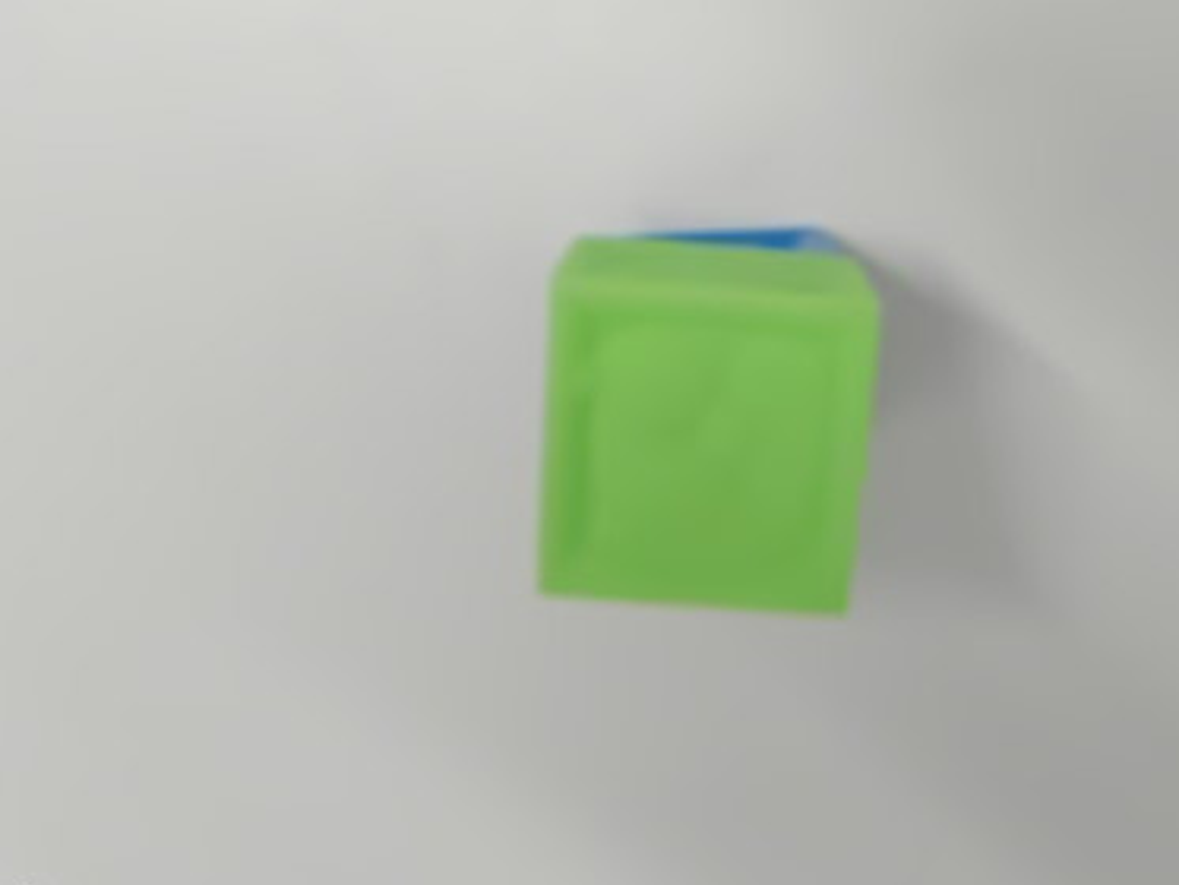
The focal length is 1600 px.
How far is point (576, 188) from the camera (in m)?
0.36
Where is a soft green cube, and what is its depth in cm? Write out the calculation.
Position in the image: (712, 361)
Edges: (546, 407), (868, 427)
Size in pixels = sqrt((868 - 546)^2 + (427 - 407)^2) = 323 px
Actual size ≈ 5.4 cm
Depth = focal length * actual size / size in pixels = 1600 * 5.4 / 323 = 26.7 cm
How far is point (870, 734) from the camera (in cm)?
39.4
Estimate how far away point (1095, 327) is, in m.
0.37
